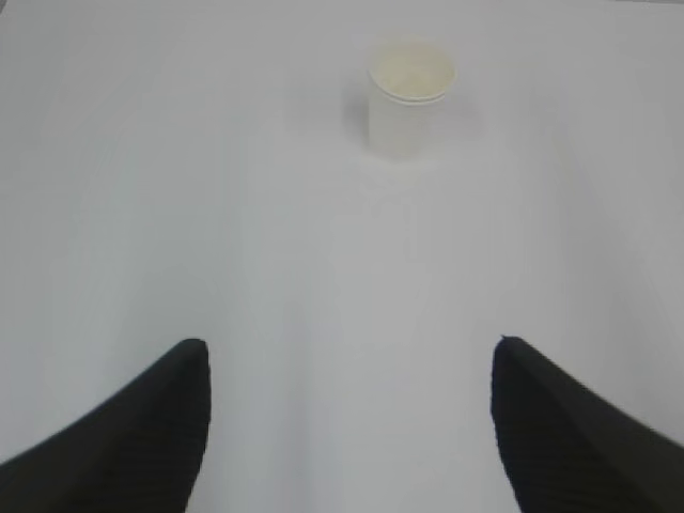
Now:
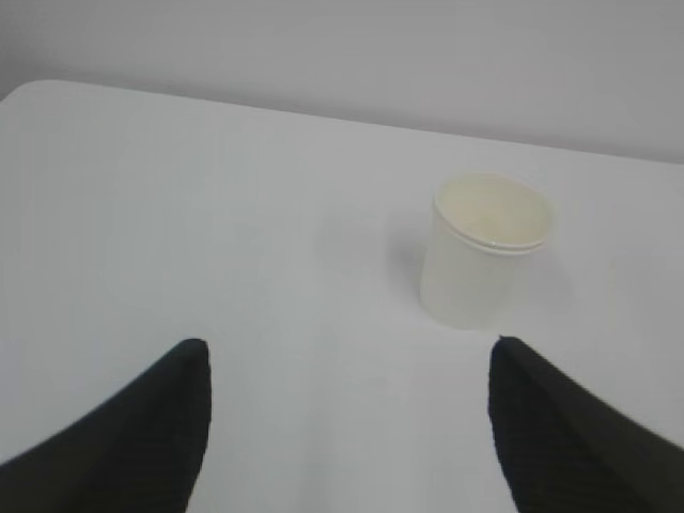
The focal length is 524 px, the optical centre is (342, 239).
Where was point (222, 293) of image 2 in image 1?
[228, 152]
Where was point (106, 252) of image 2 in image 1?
[137, 131]
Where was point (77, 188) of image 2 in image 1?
[99, 81]
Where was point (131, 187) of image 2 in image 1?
[140, 75]
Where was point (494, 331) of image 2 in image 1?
[424, 159]
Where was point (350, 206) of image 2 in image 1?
[315, 72]
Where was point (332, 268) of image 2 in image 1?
[306, 125]
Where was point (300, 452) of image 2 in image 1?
[297, 247]
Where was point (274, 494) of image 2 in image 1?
[284, 270]
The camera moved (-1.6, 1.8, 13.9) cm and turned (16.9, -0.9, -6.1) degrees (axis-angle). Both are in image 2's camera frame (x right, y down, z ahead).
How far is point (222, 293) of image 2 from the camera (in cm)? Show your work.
Same point in image 1: (228, 152)
Lens distortion: small
Without the rotation = (228, 152) rotated by (-16.9, 0.9, 6.1) degrees = (239, 296)
Parallax in x = 239 - 222 = 17 px
Pixels from centre = 239 - 342 = -103 px
Depth = (focal length × move right - pixels from centre × move ahead) / parallax = (524 × (-1.6) - (-103) × 13.9) / 17 = (-838.4 - (-1431.7)) / 17 = 593.3 / 17 = 34.9 cm
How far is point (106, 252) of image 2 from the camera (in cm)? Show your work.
Same point in image 1: (137, 131)
Lens distortion: small
Without the rotation = (137, 131) rotated by (-16.9, 0.9, 6.1) degrees = (155, 267)
Parallax in x = 155 - 106 = 49 px
Pixels from centre = 155 - 342 = -187 px
Depth = (focal length × move right - pixels from centre × move ahead) / parallax = (524 × (-1.6) - (-187) × 13.9) / 49 = (-838.4 - (-2599.3)) / 49 = 1760.9 / 49 = 35.9 cm
